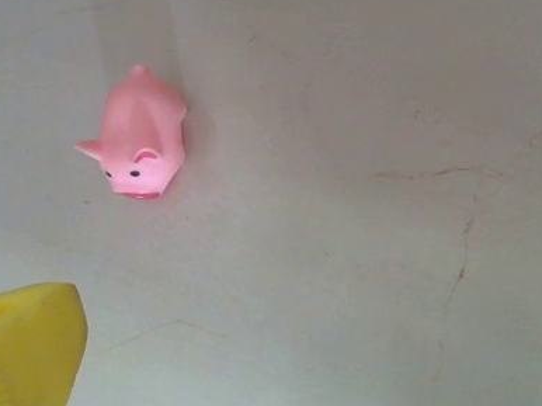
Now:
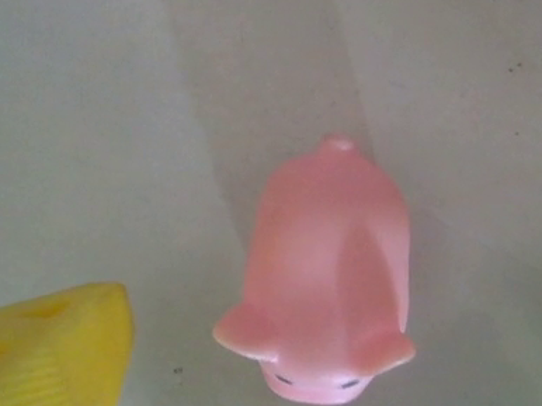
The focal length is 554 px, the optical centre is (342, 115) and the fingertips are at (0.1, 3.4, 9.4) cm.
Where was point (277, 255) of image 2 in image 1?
[108, 119]
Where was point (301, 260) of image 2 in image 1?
[116, 118]
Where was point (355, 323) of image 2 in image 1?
[136, 143]
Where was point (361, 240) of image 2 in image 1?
[140, 106]
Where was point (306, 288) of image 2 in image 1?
[116, 129]
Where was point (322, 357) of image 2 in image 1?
[119, 157]
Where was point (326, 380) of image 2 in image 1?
[123, 170]
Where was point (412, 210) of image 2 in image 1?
[198, 113]
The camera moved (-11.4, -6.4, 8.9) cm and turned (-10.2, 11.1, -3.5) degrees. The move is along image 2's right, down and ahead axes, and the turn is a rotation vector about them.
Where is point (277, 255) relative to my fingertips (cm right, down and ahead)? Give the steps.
Match in image 1: (108, 119)
Lens distortion: small
Without the rotation = (108, 119) rotated by (10.2, -11.1, 3.5) degrees = (-34, -6)
Shift in x = -34 − 277 = -311 px
Pixels from centre = -34 − 342 = -376 px
Depth = (focal length × move right − pixels from centre × move ahead) / shift = (554 × (-11.4) − (-376) × 8.9) / (-311) = (-6315.6 − (-3346.4)) / (-311) = -2969.2 / (-311) = 9.5 cm
Right of the camera = (x − centre x) × depth / focal length = (277 − 342) × 9.5 / 554 = -1.1 cm
Down from the camera = (y − centre y) × depth / focal length = (255 − 115) × 9.5 / 554 = 2.4 cm
Offset = (right, down, depth) − fingertips = (-1.1, 2.4, 9.5) − (0.1, 3.4, 9.4) = (-1.2, -1.0, 0.1) cm
Between the fingers? maybe
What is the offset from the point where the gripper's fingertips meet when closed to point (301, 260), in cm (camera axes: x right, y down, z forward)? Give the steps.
Match in image 1: (116, 118)
Lens distortion: small
Without the rotation = (116, 118) rotated by (10.2, -11.1, 3.5) degrees = (-24, -6)
Shift in x = -24 − 301 = -325 px
Pixels from centre = -24 − 342 = -366 px
Depth = (focal length × move right − pixels from centre × move ahead) / shift = (554 × (-11.4) − (-366) × 8.9) / (-325) = (-6315.6 − (-3257.4)) / (-325) = -3058.2 / (-325) = 9.4 cm
Right of the camera = (x − centre x) × depth / focal length = (301 − 342) × 9.4 / 554 = -0.7 cm
Down from the camera = (y − centre y) × depth / focal length = (260 − 115) × 9.4 / 554 = 2.5 cm
Offset = (right, down, depth) − fingertips = (-0.7, 2.5, 9.4) − (0.1, 3.4, 9.4) = (-0.8, -0.9, 0.0) cm
Between the fingers? yes
